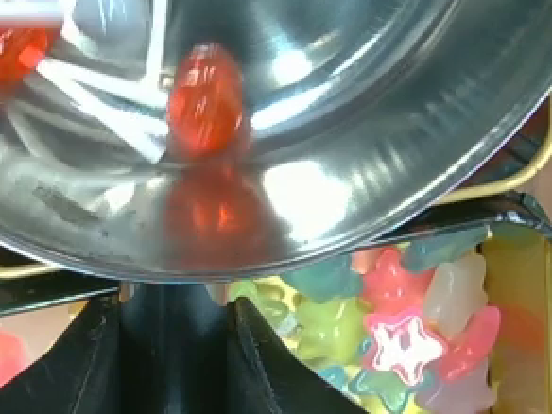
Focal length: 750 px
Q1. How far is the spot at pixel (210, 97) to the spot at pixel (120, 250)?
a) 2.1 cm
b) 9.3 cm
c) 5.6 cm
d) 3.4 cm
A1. d) 3.4 cm

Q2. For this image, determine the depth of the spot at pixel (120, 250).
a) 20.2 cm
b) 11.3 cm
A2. b) 11.3 cm

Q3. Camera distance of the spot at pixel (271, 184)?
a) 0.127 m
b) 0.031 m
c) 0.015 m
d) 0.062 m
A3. a) 0.127 m

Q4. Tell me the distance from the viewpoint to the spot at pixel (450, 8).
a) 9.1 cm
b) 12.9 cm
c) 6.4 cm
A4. b) 12.9 cm

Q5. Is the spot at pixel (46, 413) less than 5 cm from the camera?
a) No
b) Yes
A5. a) No

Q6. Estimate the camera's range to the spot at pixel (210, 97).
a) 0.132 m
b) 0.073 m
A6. a) 0.132 m

